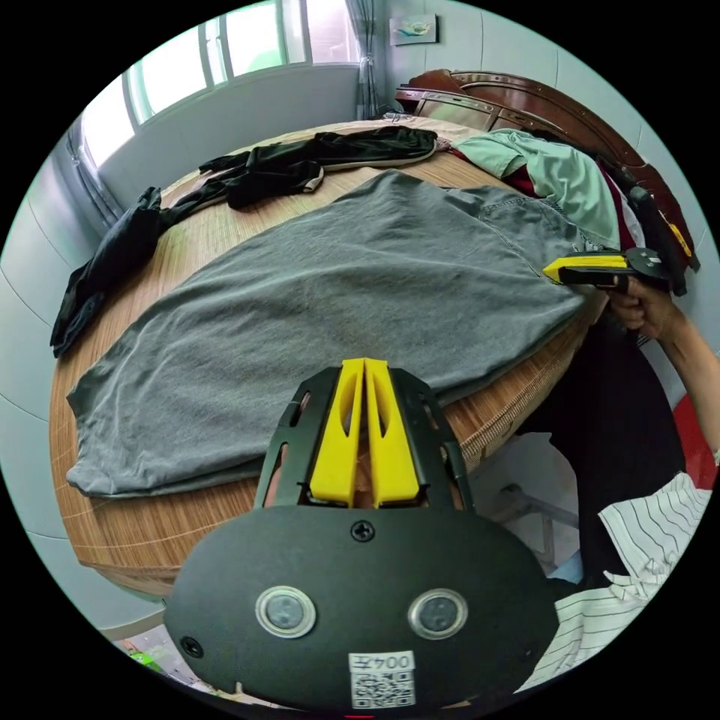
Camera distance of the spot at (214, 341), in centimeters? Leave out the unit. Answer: 21.2
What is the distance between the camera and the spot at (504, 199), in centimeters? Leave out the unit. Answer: 29.7
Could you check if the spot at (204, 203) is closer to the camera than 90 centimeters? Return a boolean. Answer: True
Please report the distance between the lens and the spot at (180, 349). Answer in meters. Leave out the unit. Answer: 0.212
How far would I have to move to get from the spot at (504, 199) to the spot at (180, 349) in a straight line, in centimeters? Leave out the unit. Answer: 62.7
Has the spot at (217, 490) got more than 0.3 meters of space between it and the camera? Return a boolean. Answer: False
